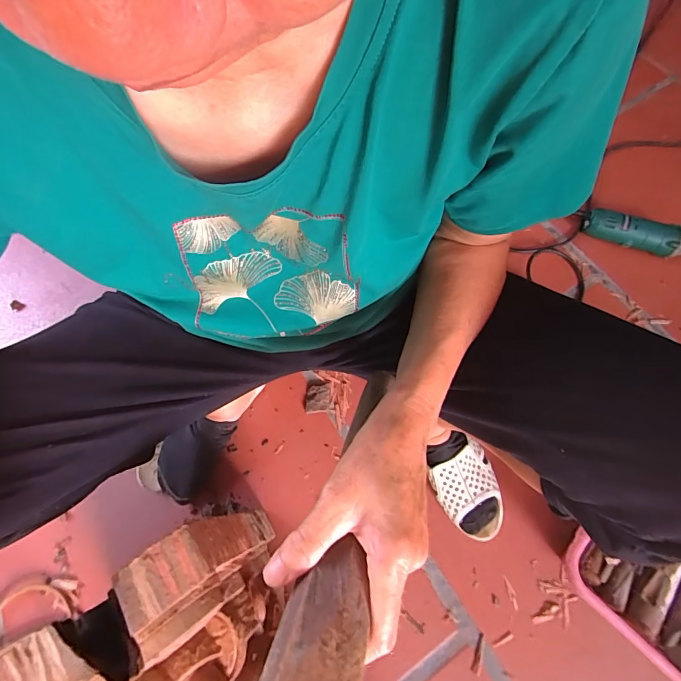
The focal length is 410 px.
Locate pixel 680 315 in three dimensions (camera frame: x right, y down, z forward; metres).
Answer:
(0.578, -0.046, 0.675)

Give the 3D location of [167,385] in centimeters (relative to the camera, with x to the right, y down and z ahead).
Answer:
(-16.8, 4.1, 40.4)

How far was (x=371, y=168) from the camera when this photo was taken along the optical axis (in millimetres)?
212

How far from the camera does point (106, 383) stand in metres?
0.372

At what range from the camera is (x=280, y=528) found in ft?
1.930

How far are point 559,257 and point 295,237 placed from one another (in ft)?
1.947

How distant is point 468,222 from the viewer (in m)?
0.305

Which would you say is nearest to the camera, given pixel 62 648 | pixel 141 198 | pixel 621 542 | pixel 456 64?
pixel 456 64

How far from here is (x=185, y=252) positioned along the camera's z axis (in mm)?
271

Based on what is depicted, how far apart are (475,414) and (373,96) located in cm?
26.1

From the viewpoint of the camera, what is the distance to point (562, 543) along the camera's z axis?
565mm

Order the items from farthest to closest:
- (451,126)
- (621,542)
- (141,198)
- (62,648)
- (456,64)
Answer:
(62,648) > (621,542) > (141,198) > (451,126) > (456,64)

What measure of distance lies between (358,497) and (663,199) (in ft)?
2.933

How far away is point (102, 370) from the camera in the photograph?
14.72 inches

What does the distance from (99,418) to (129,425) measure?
25 mm

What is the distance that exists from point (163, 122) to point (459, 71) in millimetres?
146

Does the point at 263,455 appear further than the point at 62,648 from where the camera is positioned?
Yes

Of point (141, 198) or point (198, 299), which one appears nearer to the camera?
point (141, 198)

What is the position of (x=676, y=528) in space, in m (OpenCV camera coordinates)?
(0.192, 0.106, 0.239)

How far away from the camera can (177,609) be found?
328 millimetres

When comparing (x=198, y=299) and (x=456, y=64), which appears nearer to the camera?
(x=456, y=64)

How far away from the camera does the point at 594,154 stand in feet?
0.818

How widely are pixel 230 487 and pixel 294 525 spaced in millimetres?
111
